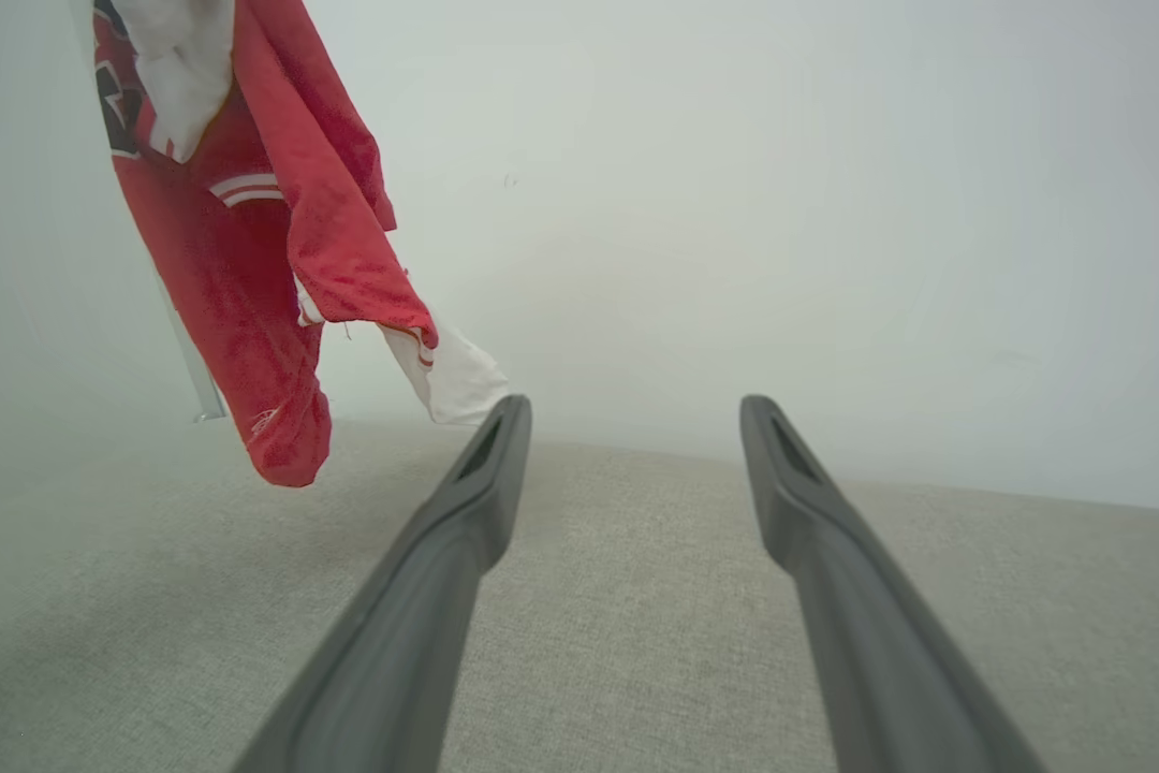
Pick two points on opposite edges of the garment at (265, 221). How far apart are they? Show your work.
Real size ≈ 12.6 cm
Edge pixels: (160, 274), (379, 164)
Size in the image = √((379 - 160)² + (274 - 164)²) = 245 px
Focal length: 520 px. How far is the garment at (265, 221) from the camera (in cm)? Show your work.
Distance = focal length · real size / size in the image = 520 · 12.6 / 245 = 26.7 cm
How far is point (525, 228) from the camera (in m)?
0.64
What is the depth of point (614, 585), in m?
0.31
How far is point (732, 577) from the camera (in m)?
0.32
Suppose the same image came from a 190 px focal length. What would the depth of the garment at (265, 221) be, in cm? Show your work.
Distance = focal length · real size / size in the image = 190 · 12.6 / 245 = 9.8 cm
